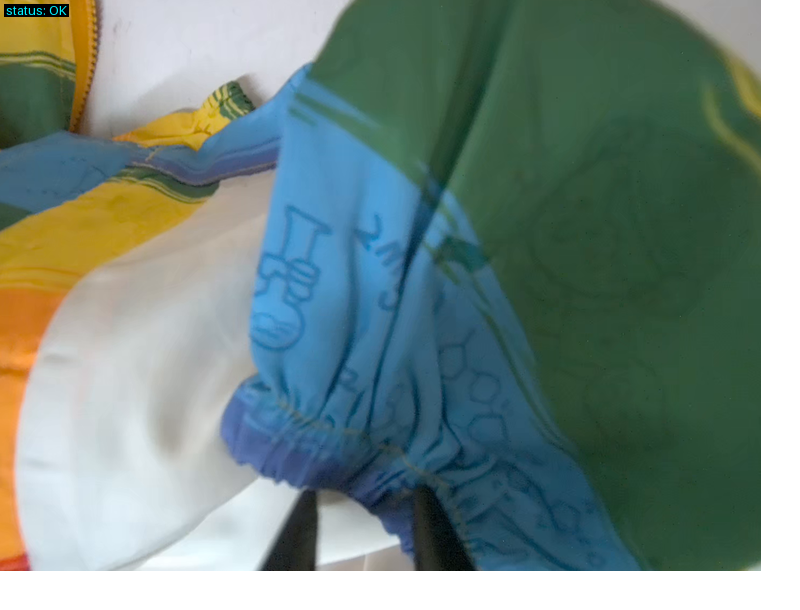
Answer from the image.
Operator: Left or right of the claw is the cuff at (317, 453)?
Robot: left
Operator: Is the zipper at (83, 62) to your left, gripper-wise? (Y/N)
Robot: Y
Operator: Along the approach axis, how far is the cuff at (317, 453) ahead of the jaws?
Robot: about 8 millimetres
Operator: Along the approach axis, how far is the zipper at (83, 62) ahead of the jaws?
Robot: about 153 millimetres
